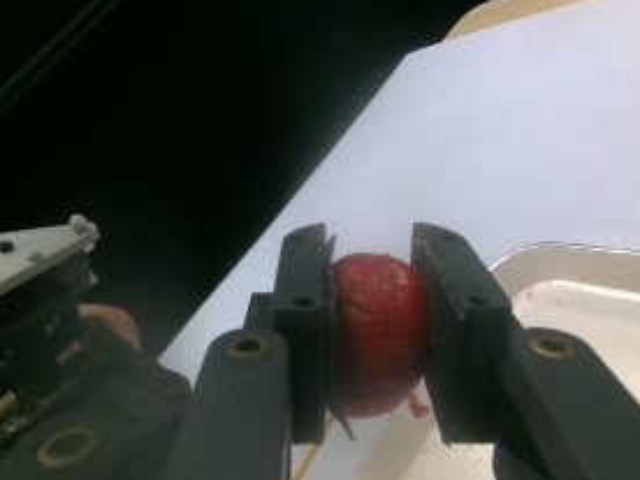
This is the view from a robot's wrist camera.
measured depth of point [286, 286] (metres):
0.082
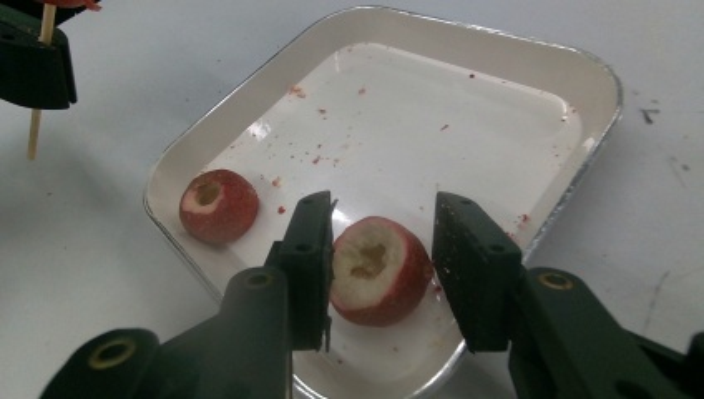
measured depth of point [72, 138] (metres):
0.235
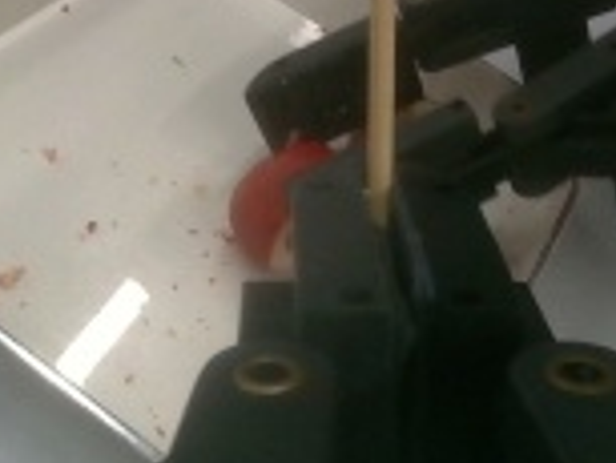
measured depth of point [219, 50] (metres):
0.239
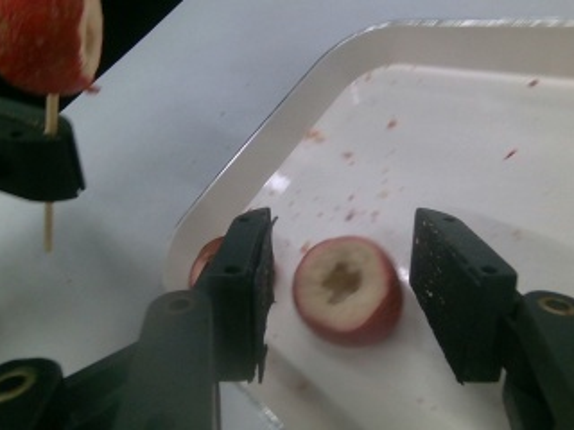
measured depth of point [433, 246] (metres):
0.083
